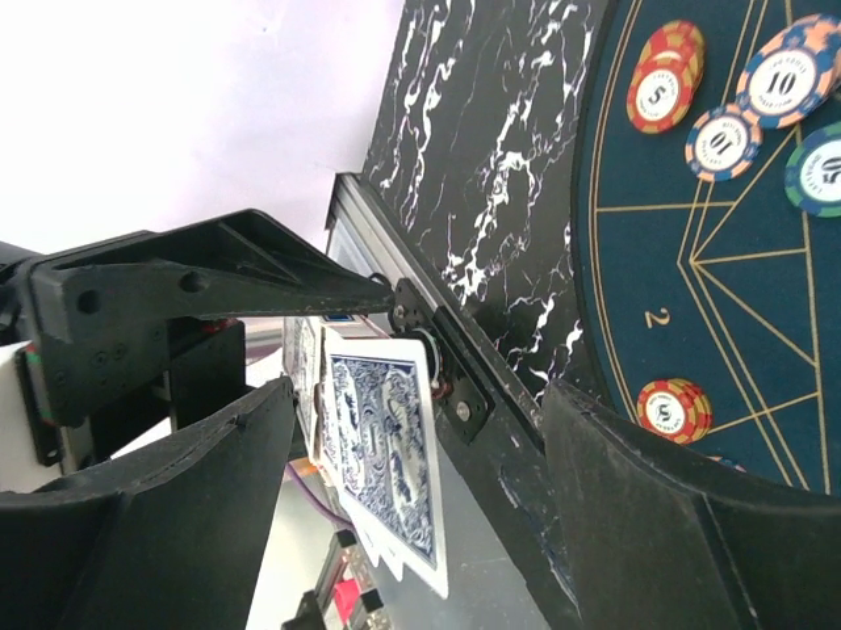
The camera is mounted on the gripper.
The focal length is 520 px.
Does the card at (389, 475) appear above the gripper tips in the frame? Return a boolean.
false

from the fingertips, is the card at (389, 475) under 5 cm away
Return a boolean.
true

